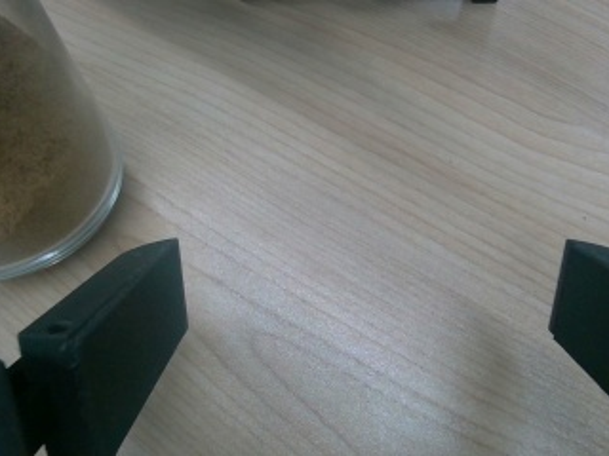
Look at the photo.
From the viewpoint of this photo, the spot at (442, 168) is 10.1 cm away.
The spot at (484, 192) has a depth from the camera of 9.7 cm.
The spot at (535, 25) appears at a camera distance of 13.0 cm.
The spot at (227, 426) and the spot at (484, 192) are 7.5 cm apart.
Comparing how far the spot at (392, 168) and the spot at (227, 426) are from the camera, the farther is the spot at (392, 168).
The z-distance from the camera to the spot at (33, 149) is 6.5 cm.
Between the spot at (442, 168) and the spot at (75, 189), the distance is 7.9 cm.
